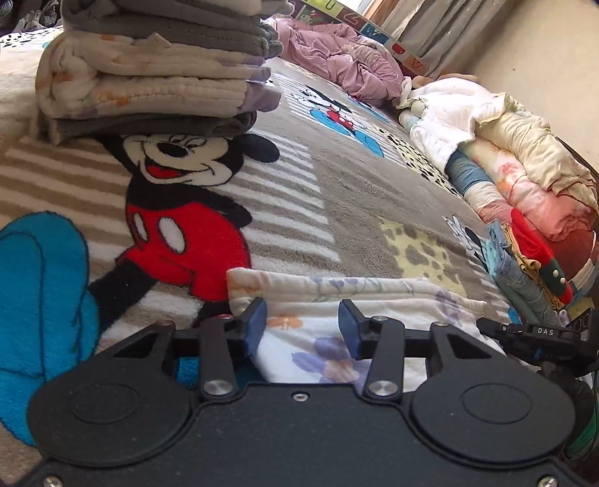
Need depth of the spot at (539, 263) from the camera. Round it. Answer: 36 cm from the camera.
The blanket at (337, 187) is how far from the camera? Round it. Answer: Somewhere near 32 cm.
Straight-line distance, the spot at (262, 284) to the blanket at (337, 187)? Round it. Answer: Straight line: 20 cm.
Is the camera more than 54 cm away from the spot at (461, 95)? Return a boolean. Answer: true
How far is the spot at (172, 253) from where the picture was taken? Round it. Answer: Depth: 15 cm.
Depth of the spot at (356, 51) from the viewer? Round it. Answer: The spot at (356, 51) sits about 110 cm away.
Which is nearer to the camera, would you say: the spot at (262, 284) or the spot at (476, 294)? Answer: The closer one is the spot at (262, 284).
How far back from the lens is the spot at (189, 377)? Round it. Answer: Maybe 10 cm.
